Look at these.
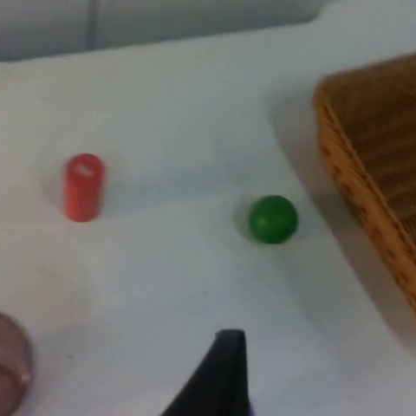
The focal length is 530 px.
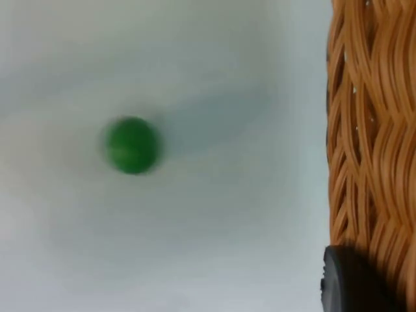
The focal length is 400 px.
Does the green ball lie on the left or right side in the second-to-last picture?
right
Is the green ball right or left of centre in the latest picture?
left
